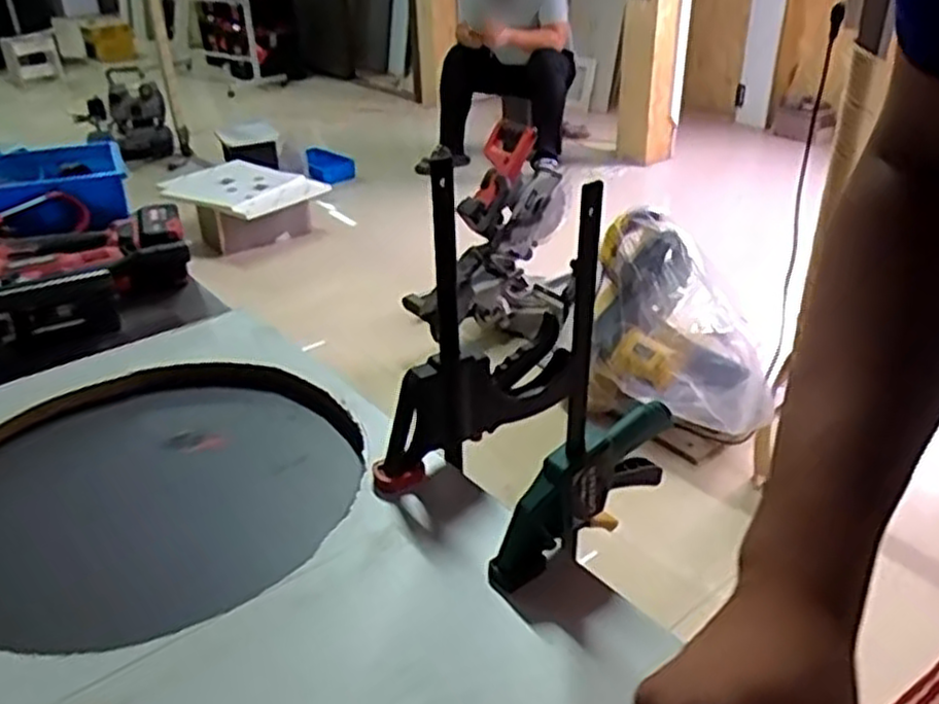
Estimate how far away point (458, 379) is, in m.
0.593
